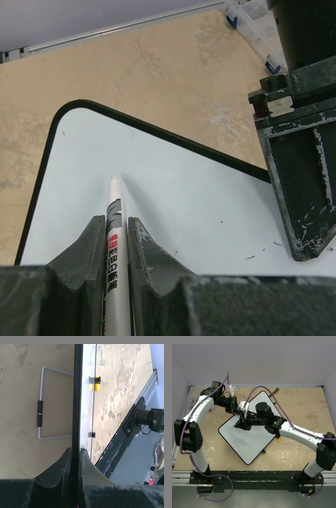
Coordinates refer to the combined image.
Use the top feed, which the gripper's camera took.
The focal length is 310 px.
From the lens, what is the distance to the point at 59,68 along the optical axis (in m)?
0.493

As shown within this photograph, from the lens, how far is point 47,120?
1.464 ft

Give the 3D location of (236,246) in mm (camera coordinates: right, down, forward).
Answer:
(39, 47, 186)

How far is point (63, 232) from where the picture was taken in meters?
0.213

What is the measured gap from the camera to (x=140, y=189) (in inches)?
7.72

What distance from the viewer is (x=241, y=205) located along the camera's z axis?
0.185 metres

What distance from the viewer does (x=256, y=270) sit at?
0.184 m

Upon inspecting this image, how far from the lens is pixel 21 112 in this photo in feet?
1.484

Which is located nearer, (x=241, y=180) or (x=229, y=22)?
(x=241, y=180)

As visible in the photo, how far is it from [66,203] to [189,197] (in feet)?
0.290

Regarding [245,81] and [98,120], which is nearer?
[98,120]

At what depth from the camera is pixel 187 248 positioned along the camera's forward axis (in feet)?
0.624

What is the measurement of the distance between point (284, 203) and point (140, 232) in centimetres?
8.8

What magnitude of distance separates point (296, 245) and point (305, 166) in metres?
0.044

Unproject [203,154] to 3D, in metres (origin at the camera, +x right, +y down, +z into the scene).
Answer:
(0.021, -0.008, 0.187)

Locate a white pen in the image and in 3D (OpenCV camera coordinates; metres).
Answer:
[114, 199], at (-0.028, 0.016, 0.153)

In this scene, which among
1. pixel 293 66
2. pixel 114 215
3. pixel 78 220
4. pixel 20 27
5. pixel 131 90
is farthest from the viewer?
pixel 20 27

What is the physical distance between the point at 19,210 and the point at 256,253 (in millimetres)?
317
